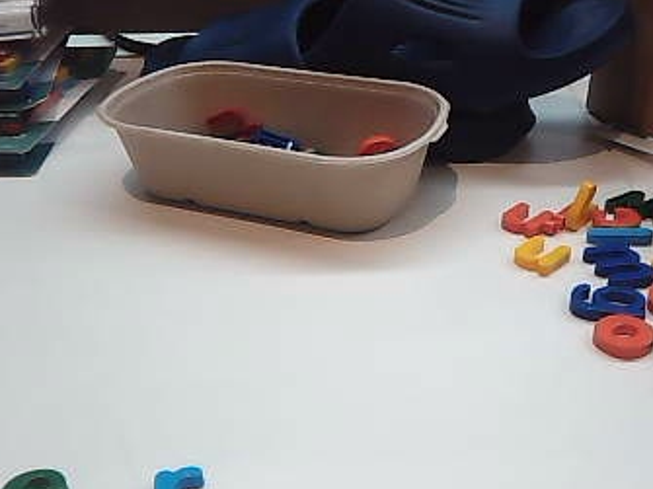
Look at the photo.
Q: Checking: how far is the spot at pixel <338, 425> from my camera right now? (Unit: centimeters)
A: Around 33.0 cm.
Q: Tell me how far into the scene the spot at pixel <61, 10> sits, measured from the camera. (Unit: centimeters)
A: Depth: 64.6 cm.
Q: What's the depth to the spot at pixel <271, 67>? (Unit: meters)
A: About 0.547 m from the camera.
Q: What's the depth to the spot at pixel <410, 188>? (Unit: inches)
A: Roughly 18.1 in.
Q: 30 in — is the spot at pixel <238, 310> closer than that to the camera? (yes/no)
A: Yes.
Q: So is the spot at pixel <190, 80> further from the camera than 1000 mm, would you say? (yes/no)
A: No.
